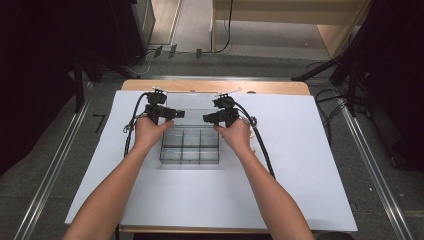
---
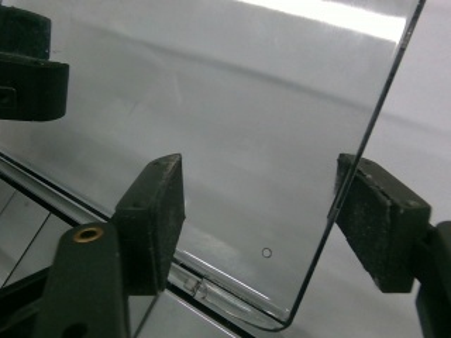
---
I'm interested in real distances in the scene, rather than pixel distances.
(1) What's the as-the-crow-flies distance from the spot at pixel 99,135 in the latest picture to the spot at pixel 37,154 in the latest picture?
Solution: around 4.6 cm
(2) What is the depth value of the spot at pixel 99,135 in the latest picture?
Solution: around 19.5 cm
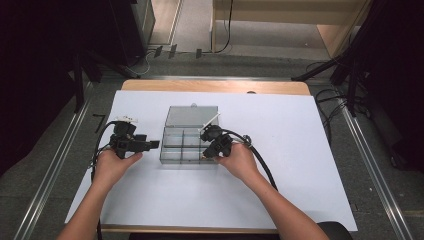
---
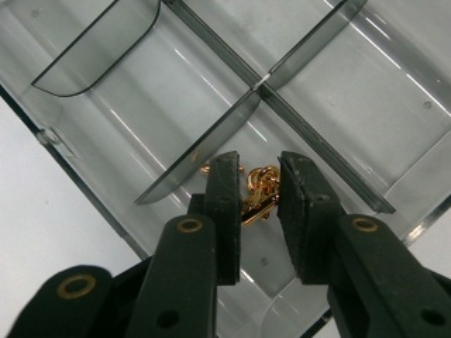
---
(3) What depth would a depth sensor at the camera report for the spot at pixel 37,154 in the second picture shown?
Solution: around 20.4 cm
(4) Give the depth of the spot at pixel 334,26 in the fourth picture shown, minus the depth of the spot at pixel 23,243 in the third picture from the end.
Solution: -5.9 cm
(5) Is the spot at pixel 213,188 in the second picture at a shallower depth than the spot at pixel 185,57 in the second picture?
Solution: yes
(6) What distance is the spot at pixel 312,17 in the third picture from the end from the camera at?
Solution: around 17.4 cm
